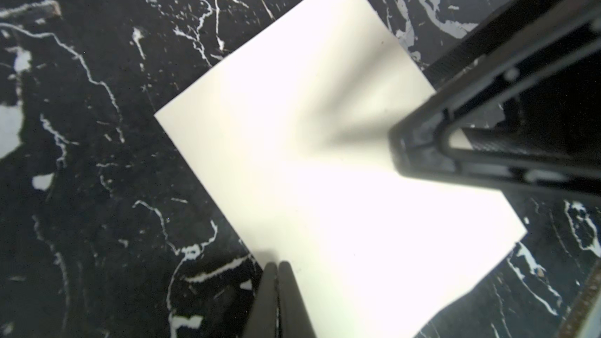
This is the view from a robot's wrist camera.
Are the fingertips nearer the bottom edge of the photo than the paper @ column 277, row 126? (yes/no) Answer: yes
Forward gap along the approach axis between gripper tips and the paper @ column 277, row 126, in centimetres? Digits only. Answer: 3.8
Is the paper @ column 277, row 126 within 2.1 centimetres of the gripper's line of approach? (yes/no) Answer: no
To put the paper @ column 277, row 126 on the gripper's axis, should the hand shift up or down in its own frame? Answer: up
